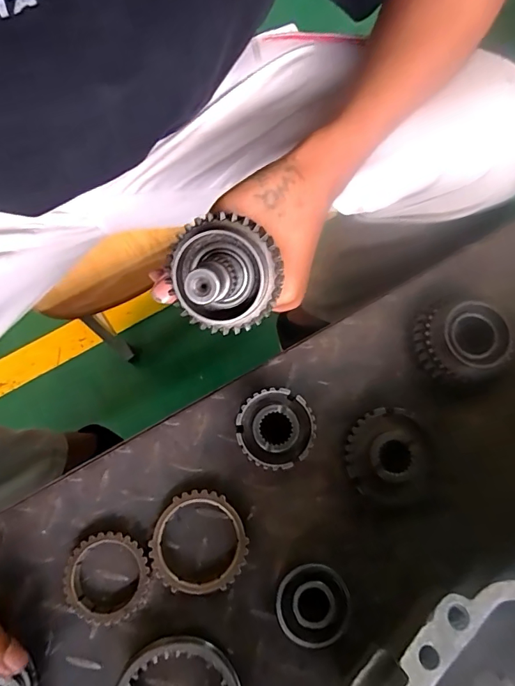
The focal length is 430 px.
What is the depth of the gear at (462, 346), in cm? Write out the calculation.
Endpoints: (412, 341), (513, 341)
Physical size ≈ 7.7 cm
Size in pixels = 513 − 412 = 101 px
Depth = focal length × physical size / size in pixels = 430 × 7.7 / 101 = 32.8 cm
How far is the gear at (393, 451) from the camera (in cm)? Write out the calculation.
Endpoints: (384, 407), (384, 506)
Physical size ≈ 7.2 cm
Size in pixels = 506 − 407 = 99 px
Depth = focal length × physical size / size in pixels = 430 × 7.2 / 99 = 31.3 cm
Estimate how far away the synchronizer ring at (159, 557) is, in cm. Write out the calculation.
Endpoints: (195, 489), (195, 595)
Physical size ≈ 7.4 cm
Size in pixels = 595 − 489 = 106 px
Depth = focal length × physical size / size in pixels = 430 × 7.4 / 106 = 30.0 cm
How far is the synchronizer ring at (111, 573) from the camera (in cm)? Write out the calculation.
Endpoints: (108, 531), (107, 626)
Physical size ≈ 6.5 cm
Size in pixels = √((108 − 107)² + (626 − 531)²) = 95 px
Depth = focal length × physical size / size in pixels = 430 × 6.5 / 95 = 29.4 cm
